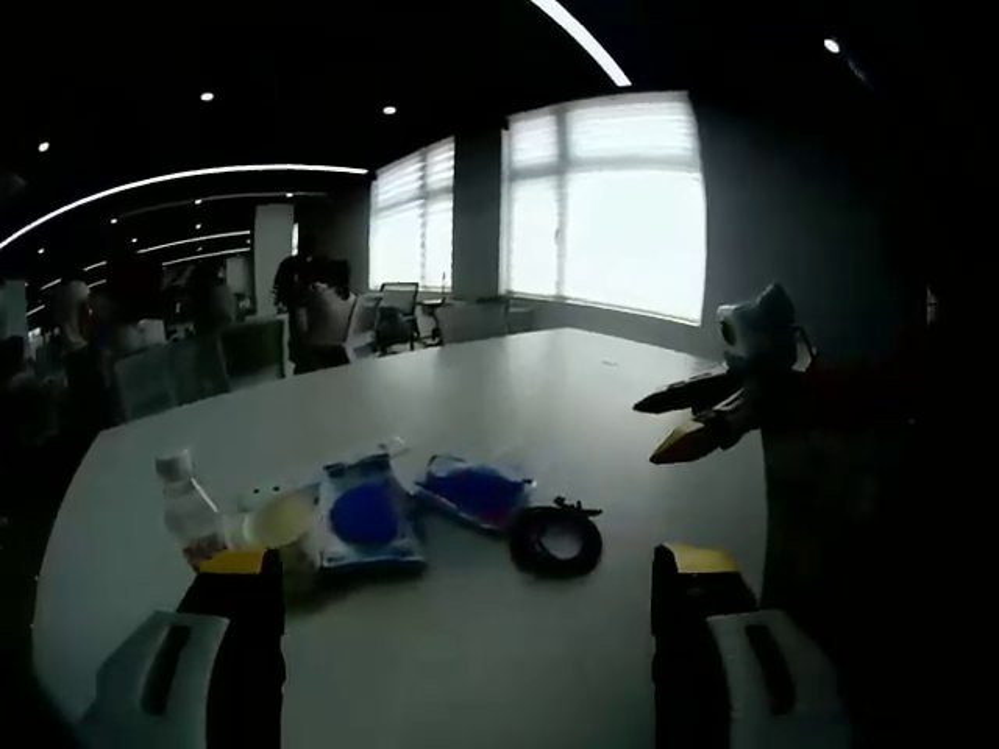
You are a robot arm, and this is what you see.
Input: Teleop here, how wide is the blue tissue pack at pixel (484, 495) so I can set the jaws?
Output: Looks like 7.7 cm.
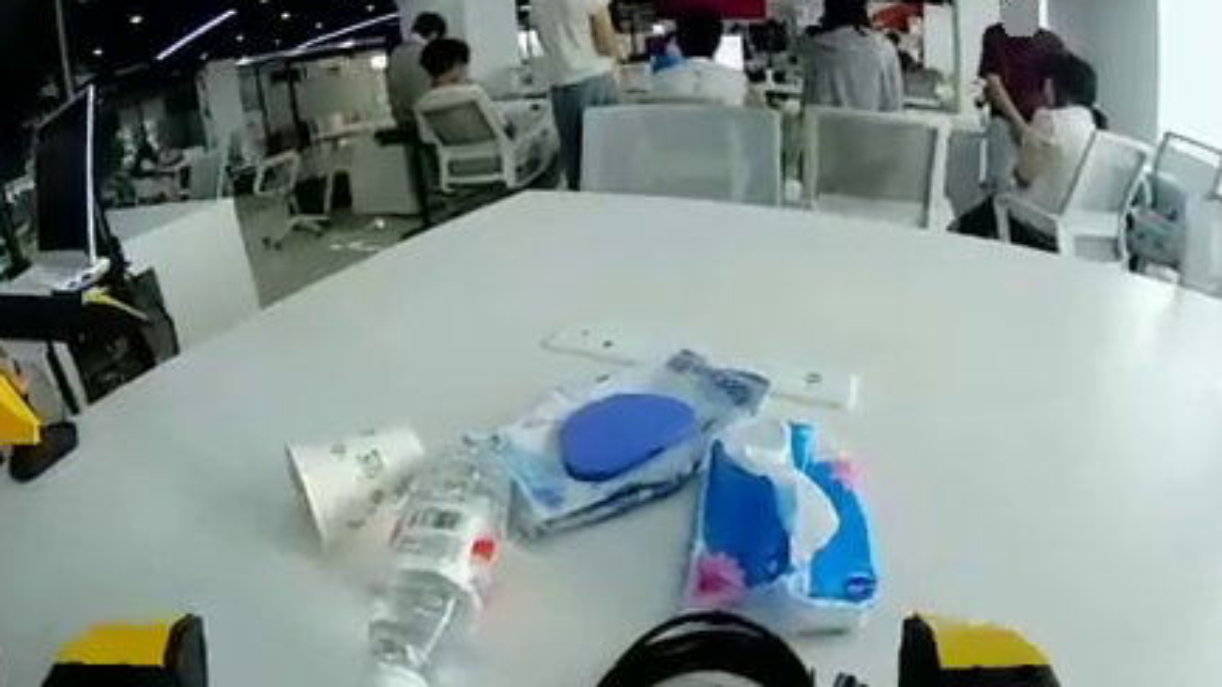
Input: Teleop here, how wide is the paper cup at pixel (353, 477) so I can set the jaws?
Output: Looks like 5.8 cm.
